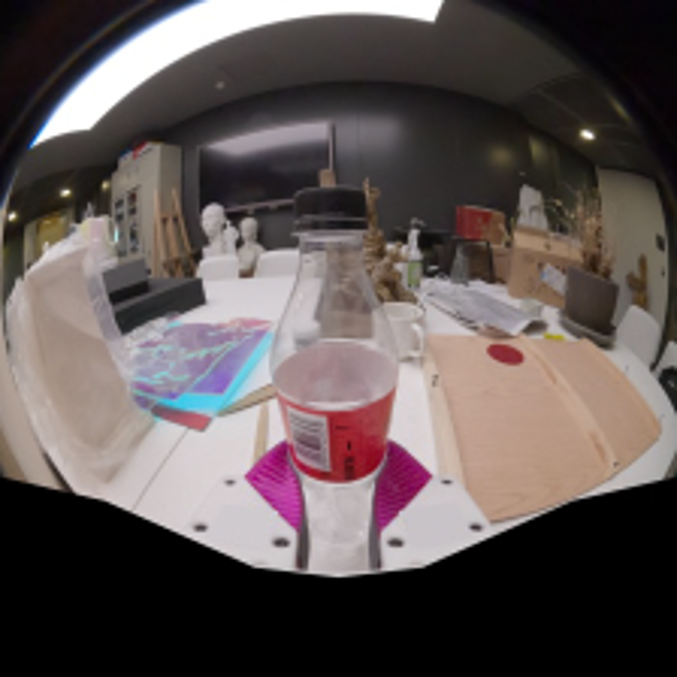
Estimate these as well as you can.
What distance is the spot at (494,161) from the camera at in m? A rough figure will do. Tell me briefly.
Answer: 1.9 metres from the camera.
The spot at (225,267) or the spot at (466,191), farther from camera? Answer in a sentence.
Answer: The spot at (466,191) is farther.
The spot at (164,343) — depth in m? A rough figure will do. Tell me briefly.
Answer: Looks like 0.5 metres.
Give me the depth of the spot at (182,140). Use m. A rough figure will do. Tell me briefly.
Answer: Close to 2.0 metres.
Relative to the camera, is the spot at (336,391) farther off than the spot at (494,460)? True or false?
Answer: false
What is the true 3D distance from the spot at (182,140) to the spot at (494,460) in m? A rough figure will do. Tell me briefly.
Answer: Just about 3.7 metres.
